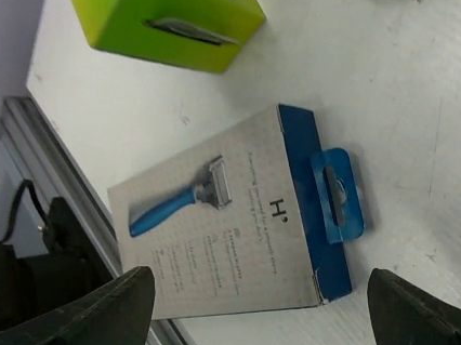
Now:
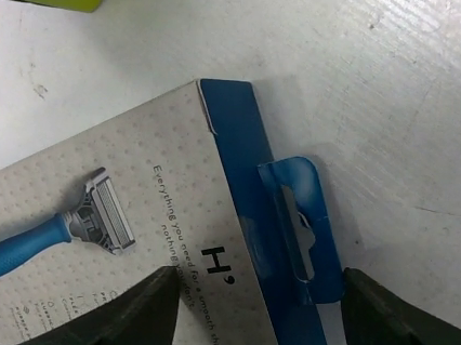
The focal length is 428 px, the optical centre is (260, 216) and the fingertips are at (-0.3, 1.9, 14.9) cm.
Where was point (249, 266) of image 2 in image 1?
[297, 210]
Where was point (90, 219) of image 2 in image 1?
[208, 187]
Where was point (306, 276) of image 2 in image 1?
[338, 222]
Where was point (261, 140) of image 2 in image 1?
[313, 143]
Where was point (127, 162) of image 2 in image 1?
[234, 151]
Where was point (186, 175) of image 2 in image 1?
[265, 157]
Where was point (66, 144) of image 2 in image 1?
[203, 143]
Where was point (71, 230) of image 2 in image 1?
[197, 196]
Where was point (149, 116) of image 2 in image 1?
[250, 124]
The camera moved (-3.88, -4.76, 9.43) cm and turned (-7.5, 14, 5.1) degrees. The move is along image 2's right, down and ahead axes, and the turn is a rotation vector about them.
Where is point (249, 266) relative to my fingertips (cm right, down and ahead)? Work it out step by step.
In image 1: (297, 210)
Lens distortion: small
Without the rotation = (297, 210) rotated by (7.5, -14, -5.1) degrees = (188, 154)
Shift in y = 154 - 266 = -112 px
Pixels from centre = 154 - 216 = -62 px
Depth = (focal length * move down - pixels from centre * move ahead) / shift = (428 * (-4.76) - (-62) * 9.43) / (-112) = (-2037.28 - (-584.66)) / (-112) = -1452.62 / (-112) = 13.0 cm
Right of the camera = (x - centre x) * depth / focal length = (249 - 260) * 13.0 / 428 = -0.3 cm
Down from the camera = (y - centre y) * depth / focal length = (266 - 216) * 13.0 / 428 = 1.5 cm
Offset = (right, down, depth) - fingertips = (-0.3, 1.5, 13.0) - (-0.3, 1.9, 14.9) = (0.0, -0.4, -1.9) cm
Would closing now pinch that exact spot? maybe
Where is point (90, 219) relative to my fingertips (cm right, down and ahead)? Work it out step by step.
In image 1: (208, 187)
Lens distortion: small
Without the rotation = (208, 187) rotated by (7.5, -14, -5.1) degrees = (89, 136)
Shift in y = 136 - 219 = -83 px
Pixels from centre = 136 - 216 = -80 px
Depth = (focal length * move down - pixels from centre * move ahead) / shift = (428 * (-4.76) - (-80) * 9.43) / (-83) = (-2037.28 - (-754.4)) / (-83) = -1282.88 / (-83) = 15.5 cm
Right of the camera = (x - centre x) * depth / focal length = (90 - 260) * 15.5 / 428 = -6.2 cm
Down from the camera = (y - centre y) * depth / focal length = (219 - 216) * 15.5 / 428 = 0.1 cm
Offset = (right, down, depth) - fingertips = (-6.2, 0.1, 15.5) - (-0.3, 1.9, 14.9) = (-5.9, -1.8, 0.6) cm
Would closing now pinch that exact spot? no
